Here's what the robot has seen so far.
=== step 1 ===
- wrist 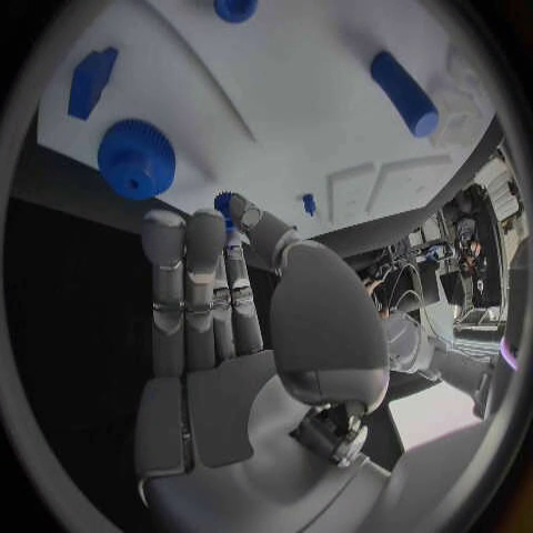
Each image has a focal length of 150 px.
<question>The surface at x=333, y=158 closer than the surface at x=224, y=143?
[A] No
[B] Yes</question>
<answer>[A]</answer>
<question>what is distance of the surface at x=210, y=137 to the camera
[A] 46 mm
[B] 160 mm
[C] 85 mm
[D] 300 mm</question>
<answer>[C]</answer>
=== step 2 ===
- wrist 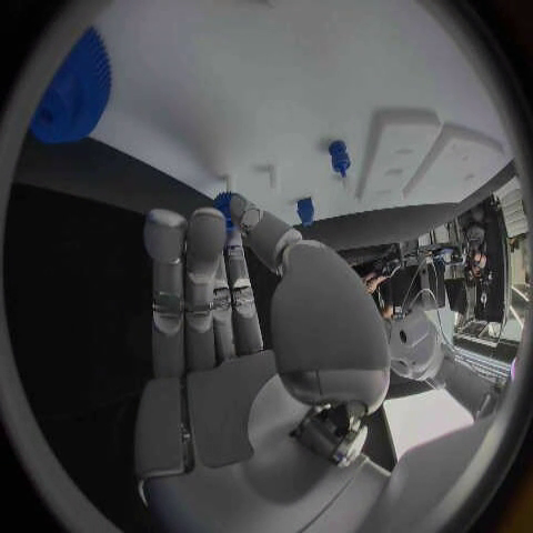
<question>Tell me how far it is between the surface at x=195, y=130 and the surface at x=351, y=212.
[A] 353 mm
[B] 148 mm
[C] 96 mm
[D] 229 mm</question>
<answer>[D]</answer>
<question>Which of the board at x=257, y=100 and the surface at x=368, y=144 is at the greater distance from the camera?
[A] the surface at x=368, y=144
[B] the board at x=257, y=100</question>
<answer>[A]</answer>
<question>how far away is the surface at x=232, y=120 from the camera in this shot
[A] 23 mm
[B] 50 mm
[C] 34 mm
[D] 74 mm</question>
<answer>[D]</answer>
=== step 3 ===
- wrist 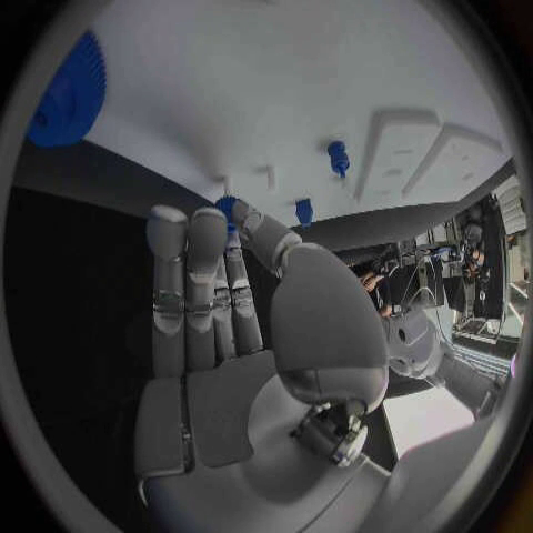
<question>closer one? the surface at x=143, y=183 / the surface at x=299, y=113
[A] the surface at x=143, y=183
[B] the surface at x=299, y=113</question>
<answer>[B]</answer>
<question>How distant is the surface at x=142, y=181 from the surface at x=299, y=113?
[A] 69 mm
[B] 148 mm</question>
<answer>[B]</answer>
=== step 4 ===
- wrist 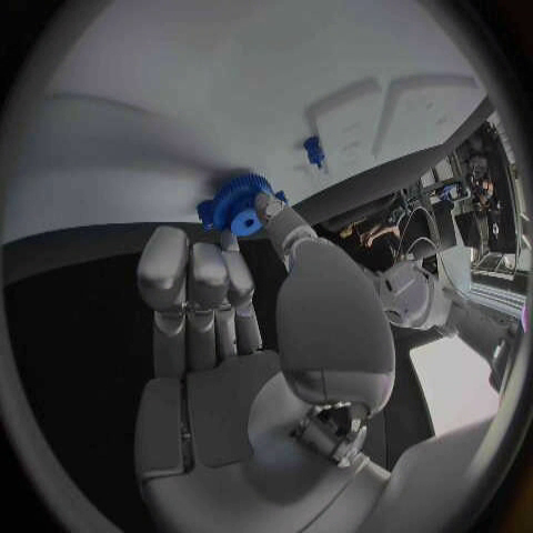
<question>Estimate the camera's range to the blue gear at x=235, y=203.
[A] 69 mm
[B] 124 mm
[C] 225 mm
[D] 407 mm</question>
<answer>[B]</answer>
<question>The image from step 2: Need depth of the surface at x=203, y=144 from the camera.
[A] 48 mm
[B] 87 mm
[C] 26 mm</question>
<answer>[B]</answer>
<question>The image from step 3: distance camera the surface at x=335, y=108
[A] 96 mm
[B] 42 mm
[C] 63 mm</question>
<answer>[C]</answer>
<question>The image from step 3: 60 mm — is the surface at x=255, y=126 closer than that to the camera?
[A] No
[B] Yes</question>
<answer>[A]</answer>
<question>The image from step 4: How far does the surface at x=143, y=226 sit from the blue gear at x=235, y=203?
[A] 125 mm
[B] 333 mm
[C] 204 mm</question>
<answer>[A]</answer>
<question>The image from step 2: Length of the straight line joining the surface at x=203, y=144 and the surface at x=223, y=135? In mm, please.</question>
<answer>16 mm</answer>
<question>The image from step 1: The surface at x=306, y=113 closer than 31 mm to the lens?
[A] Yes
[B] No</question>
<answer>[B]</answer>
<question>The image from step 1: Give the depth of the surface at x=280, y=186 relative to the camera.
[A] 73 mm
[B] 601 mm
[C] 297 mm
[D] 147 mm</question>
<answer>[D]</answer>
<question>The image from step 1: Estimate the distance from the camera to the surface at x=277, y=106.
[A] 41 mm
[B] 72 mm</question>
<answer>[B]</answer>
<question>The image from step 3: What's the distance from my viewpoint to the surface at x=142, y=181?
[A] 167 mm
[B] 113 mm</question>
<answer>[B]</answer>
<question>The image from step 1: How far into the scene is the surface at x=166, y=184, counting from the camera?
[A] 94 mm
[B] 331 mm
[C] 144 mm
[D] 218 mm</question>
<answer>[A]</answer>
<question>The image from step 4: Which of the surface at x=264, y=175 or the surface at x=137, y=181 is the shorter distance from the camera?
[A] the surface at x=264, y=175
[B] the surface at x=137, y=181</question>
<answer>[B]</answer>
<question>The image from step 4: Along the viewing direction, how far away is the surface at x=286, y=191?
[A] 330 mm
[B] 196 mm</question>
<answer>[B]</answer>
